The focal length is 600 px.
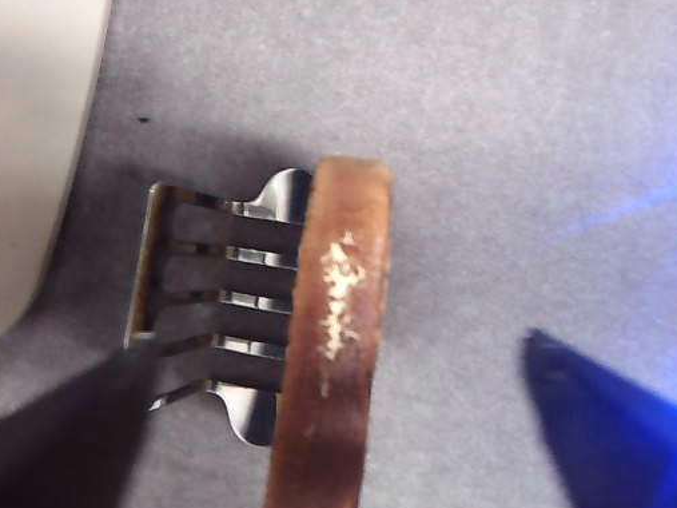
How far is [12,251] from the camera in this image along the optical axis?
0.225 m

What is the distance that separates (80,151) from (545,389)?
0.758 ft

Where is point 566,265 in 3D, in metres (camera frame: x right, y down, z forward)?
(0.095, 0.005, 0.253)

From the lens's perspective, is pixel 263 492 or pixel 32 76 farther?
pixel 32 76

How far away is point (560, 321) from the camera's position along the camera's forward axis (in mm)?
254

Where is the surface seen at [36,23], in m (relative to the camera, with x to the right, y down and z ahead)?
(-0.102, -0.078, 0.204)

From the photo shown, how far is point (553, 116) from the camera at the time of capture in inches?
9.93

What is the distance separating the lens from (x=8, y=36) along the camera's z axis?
19.1 cm

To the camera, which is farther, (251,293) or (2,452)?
(251,293)

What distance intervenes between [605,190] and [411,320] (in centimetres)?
9.7

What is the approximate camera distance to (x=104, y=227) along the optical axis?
0.883 feet

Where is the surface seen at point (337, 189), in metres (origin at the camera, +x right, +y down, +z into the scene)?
(0.000, -0.009, 0.085)

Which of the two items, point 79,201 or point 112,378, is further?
point 79,201

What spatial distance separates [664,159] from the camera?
249 mm

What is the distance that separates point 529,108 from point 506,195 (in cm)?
3.8

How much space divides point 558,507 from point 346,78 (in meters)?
0.229

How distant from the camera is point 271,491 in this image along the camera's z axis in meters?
0.078

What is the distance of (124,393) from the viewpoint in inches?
3.79

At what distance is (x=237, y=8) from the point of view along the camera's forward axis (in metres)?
0.263

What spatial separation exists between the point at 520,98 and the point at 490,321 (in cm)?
9.5

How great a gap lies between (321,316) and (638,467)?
4.6 centimetres

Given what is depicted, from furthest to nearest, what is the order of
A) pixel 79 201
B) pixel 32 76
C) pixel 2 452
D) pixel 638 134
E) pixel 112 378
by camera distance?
1. pixel 79 201
2. pixel 638 134
3. pixel 32 76
4. pixel 112 378
5. pixel 2 452

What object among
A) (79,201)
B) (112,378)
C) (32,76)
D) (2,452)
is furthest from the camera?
(79,201)
